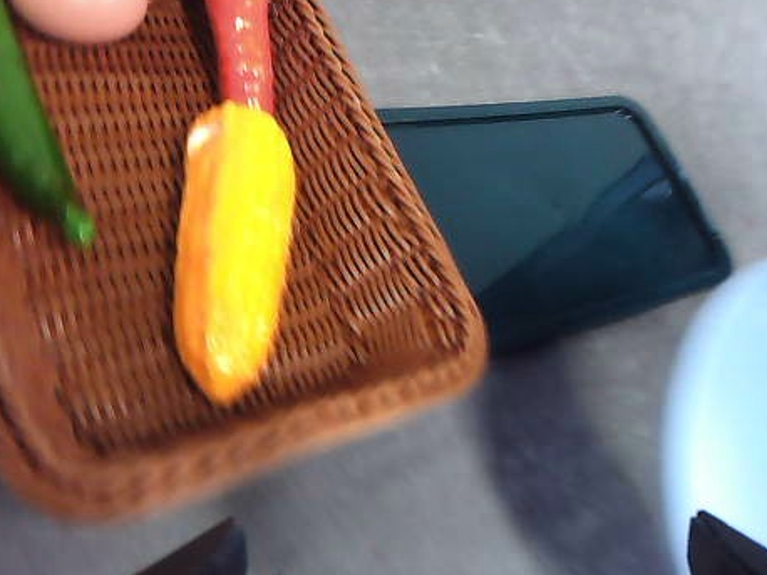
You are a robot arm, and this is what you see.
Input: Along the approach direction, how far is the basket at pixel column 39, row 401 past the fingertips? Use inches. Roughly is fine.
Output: 6
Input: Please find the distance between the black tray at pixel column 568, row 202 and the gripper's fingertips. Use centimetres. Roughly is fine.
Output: 41
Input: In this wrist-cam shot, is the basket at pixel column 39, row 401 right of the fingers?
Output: no
